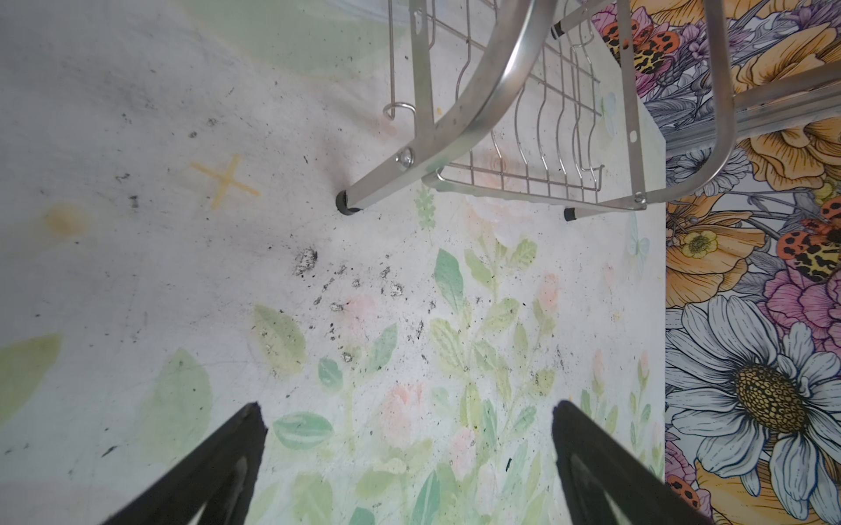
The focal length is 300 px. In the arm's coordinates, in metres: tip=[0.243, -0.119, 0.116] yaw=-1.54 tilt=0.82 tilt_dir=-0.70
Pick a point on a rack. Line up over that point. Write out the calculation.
Rack: at (515, 143)
Spot straight below the gripper: (305, 359)
Error right in the image ≈ 0.220 m
Error up in the image ≈ 0.187 m
Image right, in the arm's axes = (cos(yaw), sin(yaw)) = (cos(-1.54), sin(-1.54)) = (0.031, -1.000)
Image up, in the arm's axes = (-sin(yaw), cos(yaw)) = (1.000, 0.031)
Move = error right * image right + error up * image up = 0.220 * (0.031, -1.000) + 0.187 * (1.000, 0.031) = (0.194, -0.214) m
New position = tip + move = (0.243, -0.119) + (0.194, -0.214) = (0.437, -0.333) m
Length of the move = sqrt(0.194^2 + (-0.214)^2) = 0.289 m
Lined up before moving (within 0.02 m)? 0.289 >= 0.02, so no
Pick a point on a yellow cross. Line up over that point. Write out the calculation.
Yellow cross: at (226, 177)
Spot straight below the gripper: (305, 359)
Error right in the image ≈ -0.046 m
Error up in the image ≈ 0.096 m
Image right, in the arm's axes = (cos(yaw), sin(yaw)) = (cos(-1.54), sin(-1.54)) = (0.031, -1.000)
Image up, in the arm's axes = (-sin(yaw), cos(yaw)) = (1.000, 0.031)
Move = error right * image right + error up * image up = -0.046 * (0.031, -1.000) + 0.096 * (1.000, 0.031) = (0.095, 0.049) m
New position = tip + move = (0.243, -0.119) + (0.095, 0.049) = (0.338, -0.070) m
Length of the move = sqrt(0.095^2 + 0.049^2) = 0.107 m
Lined up before moving (within 0.02 m)? 0.107 >= 0.02, so no
